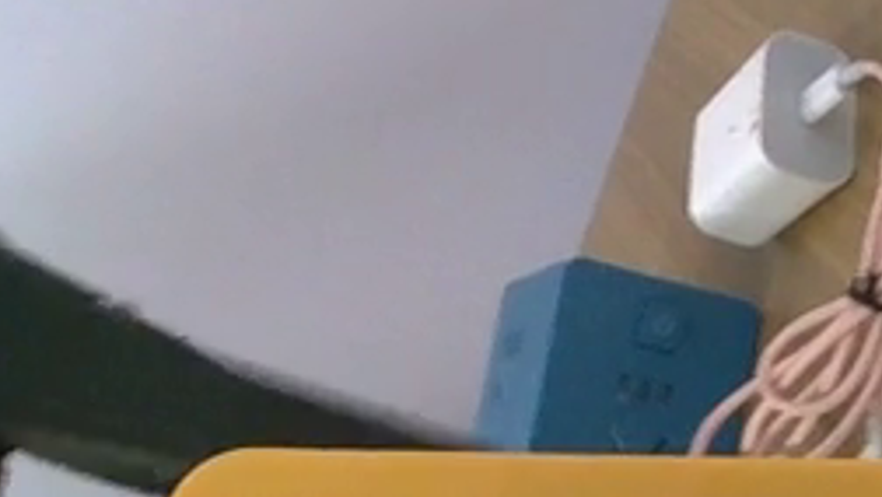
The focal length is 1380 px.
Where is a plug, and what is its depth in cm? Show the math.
Position in the image: (778, 131)
Opposite edges: (695, 223), (839, 79)
Size in pixels = sqrt((839 - 695)**2 + (223 - 79)**2) = 204 px
Physical size ~ 5.6 cm
Distance from the camera = focal length * physical size / size in pixels = 1380 * 5.6 / 204 = 37.9 cm
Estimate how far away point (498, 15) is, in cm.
56.6
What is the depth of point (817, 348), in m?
0.30
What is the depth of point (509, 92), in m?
0.58
